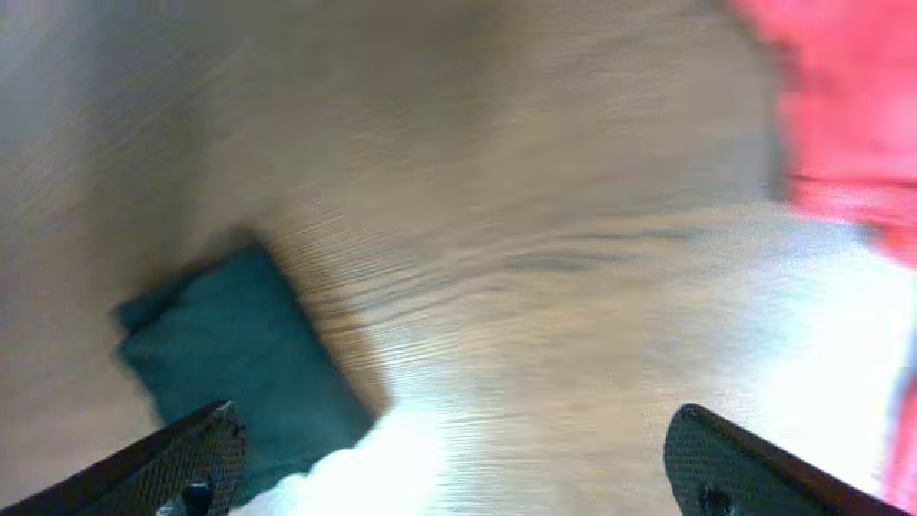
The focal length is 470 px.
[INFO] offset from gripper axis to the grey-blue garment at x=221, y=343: left 15.7 centimeters, down 11.0 centimeters
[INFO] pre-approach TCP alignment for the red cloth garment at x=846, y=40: right 12.6 centimeters, up 7.3 centimeters
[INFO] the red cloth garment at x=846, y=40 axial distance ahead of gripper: 9.4 centimeters
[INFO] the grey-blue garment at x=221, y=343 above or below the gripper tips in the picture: above
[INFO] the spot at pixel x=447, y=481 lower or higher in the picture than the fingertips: lower
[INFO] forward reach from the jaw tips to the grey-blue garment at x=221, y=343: 18.4 centimeters
